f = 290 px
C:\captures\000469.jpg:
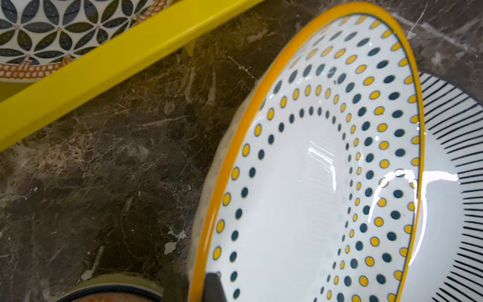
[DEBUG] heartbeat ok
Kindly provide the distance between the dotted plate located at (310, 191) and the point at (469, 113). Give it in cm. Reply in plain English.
Around 11.7 cm.
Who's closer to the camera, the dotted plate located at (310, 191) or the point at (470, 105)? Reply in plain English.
Closer: the dotted plate located at (310, 191)
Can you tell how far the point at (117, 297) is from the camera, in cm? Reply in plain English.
Somewhere near 14.9 cm.
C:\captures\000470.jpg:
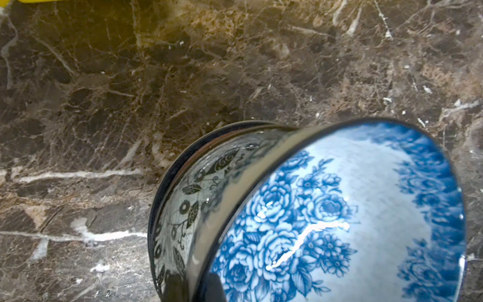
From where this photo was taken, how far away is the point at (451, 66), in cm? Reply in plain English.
That's 29.0 cm.
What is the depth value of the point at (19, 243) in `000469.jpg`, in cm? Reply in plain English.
It's roughly 19.1 cm from the lens.
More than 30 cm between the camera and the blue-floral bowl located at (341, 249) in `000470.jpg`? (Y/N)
N
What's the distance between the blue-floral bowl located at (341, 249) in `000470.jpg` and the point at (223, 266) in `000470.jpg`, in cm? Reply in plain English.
Somewhere around 6.0 cm.
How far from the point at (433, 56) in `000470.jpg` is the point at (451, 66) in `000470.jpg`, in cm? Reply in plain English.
Approximately 2.3 cm.
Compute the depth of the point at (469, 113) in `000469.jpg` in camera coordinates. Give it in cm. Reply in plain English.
It's roughly 20.7 cm from the lens.
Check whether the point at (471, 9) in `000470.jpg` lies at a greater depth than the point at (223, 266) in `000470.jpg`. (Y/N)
Y
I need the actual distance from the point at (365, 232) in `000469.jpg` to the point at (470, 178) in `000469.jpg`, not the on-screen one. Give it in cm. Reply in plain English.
roughly 8.3 cm
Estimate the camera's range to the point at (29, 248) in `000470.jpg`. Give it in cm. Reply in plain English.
I'd estimate 17.9 cm.
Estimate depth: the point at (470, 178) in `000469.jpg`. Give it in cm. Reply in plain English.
That's 22.8 cm.
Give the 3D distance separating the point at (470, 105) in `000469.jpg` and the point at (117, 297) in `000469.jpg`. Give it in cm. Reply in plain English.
~23.3 cm
